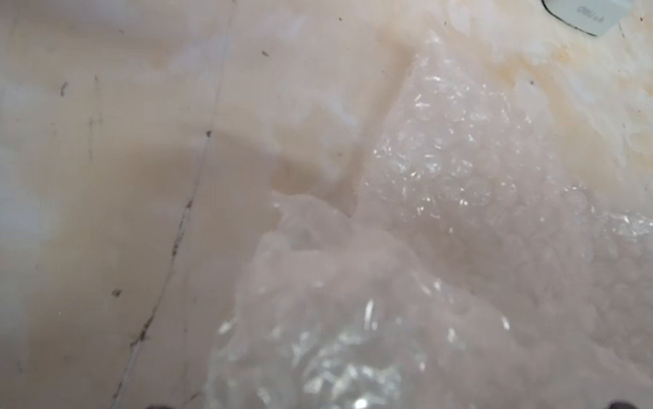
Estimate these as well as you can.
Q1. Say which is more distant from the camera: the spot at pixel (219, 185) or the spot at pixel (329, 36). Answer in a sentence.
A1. The spot at pixel (329, 36) lies farther out.

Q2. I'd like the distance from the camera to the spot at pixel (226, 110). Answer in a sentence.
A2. Its depth is about 139 mm.

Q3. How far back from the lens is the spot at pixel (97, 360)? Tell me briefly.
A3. 109 mm or so.

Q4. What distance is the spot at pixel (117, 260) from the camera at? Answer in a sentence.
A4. It's roughly 116 mm from the lens.

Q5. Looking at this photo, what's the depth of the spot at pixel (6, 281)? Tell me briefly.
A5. 107 mm, roughly.

